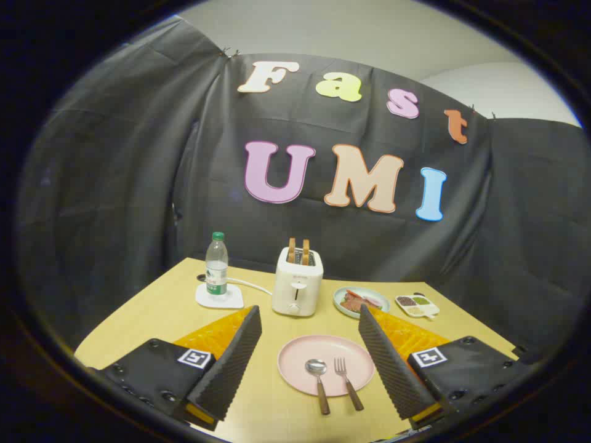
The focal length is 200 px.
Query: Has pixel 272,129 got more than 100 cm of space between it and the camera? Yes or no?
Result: No.
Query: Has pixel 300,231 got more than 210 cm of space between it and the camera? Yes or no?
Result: No.
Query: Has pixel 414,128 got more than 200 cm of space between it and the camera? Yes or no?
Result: No.
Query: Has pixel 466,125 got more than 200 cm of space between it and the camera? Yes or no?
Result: No.
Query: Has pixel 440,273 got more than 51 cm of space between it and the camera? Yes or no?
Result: Yes.
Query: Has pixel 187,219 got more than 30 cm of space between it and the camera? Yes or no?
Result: Yes.
